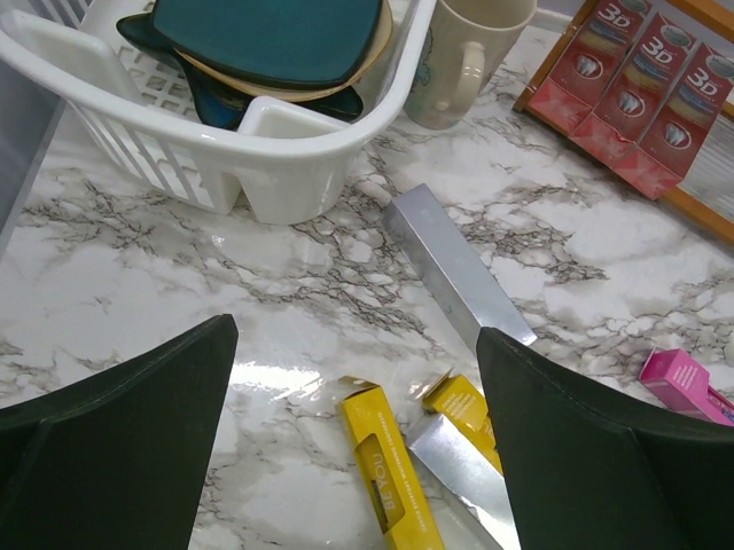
(1) If the camera pans steadily, which direction, right or left, keeps the red carton @ [567, 96] in view the longest?
Options: right | left
Solution: right
(2) Measuring x from the photo's centre, increasing to the right, is the pink-and-silver carton @ [671, 375]'s horizontal error positive or negative?
Options: negative | positive
Solution: positive
